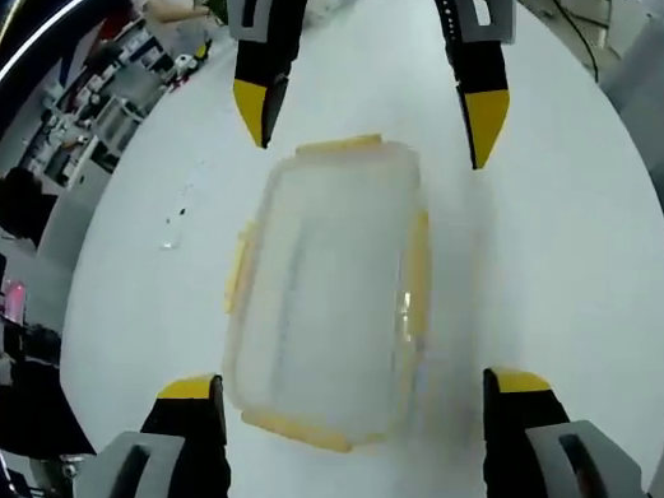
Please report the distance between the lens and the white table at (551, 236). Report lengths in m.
0.161 m.

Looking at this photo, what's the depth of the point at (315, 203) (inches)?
10.0 in.

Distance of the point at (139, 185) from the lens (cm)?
46.6 cm.

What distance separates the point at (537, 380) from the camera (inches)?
2.8 in.

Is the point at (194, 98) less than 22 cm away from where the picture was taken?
No.

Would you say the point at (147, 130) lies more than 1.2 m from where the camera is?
No.

